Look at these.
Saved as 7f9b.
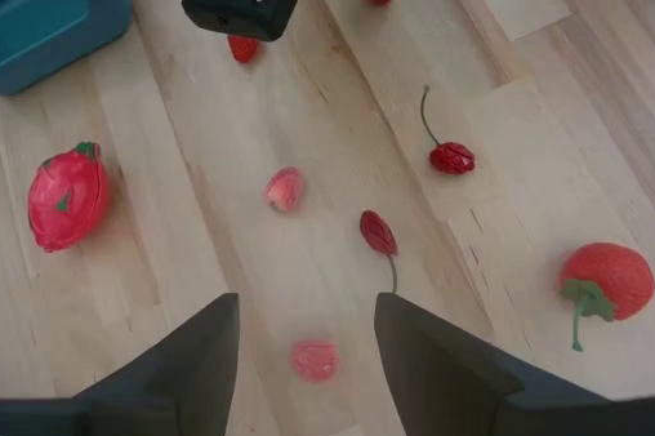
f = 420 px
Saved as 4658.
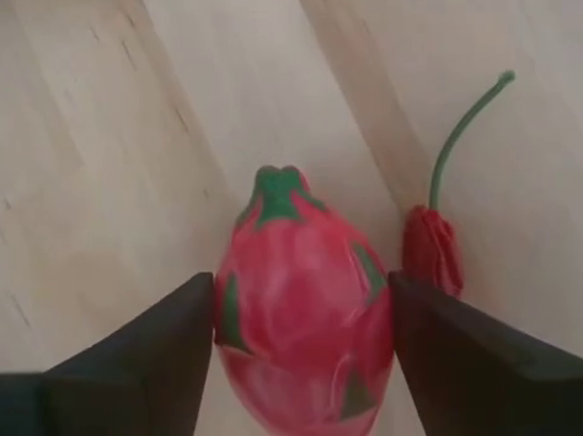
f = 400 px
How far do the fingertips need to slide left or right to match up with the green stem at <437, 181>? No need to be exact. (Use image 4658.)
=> right: 40 millimeters
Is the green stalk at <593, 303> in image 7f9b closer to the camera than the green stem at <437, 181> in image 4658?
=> no
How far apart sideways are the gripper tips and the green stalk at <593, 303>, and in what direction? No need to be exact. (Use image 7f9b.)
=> right: 150 millimeters
